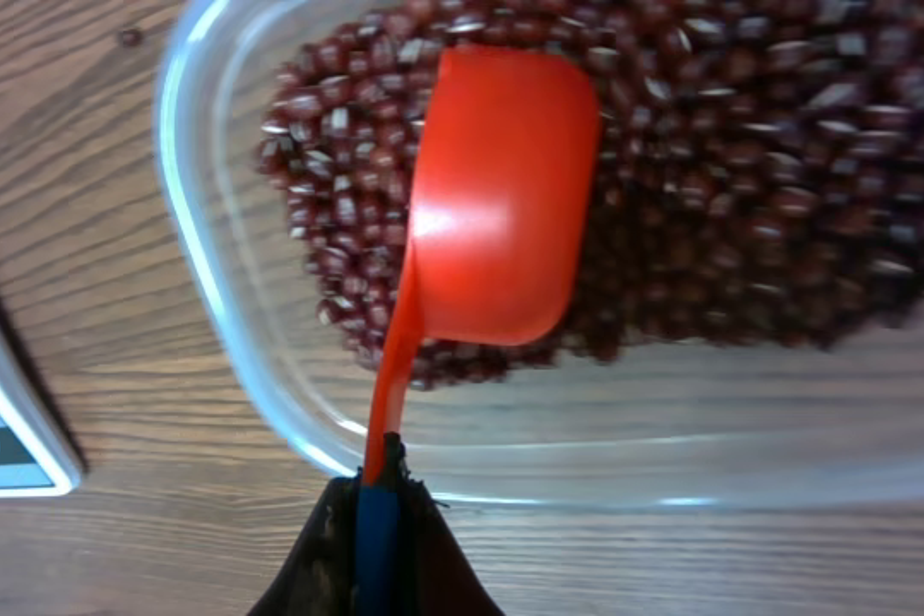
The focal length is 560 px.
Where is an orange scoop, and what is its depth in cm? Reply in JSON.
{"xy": [509, 144], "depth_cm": 9.2}
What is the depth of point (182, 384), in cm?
24.1
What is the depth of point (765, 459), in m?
0.17
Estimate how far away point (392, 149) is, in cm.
11.6
